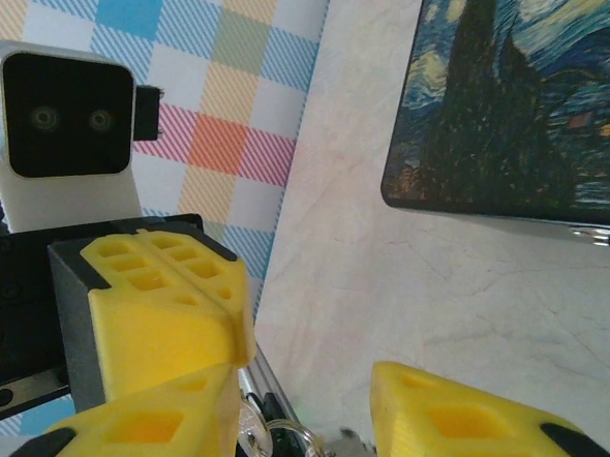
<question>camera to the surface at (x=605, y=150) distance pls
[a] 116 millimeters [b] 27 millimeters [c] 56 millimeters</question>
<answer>a</answer>
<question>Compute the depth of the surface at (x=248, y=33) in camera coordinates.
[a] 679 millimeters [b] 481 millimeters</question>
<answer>a</answer>
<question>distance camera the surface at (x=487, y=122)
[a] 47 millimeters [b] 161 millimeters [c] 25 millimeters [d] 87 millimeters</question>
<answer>b</answer>
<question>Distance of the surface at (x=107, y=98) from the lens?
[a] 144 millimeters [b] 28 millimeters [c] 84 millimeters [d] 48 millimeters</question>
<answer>a</answer>
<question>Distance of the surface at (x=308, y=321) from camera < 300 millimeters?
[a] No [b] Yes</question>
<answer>a</answer>
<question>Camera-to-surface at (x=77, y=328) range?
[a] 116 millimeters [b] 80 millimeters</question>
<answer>a</answer>
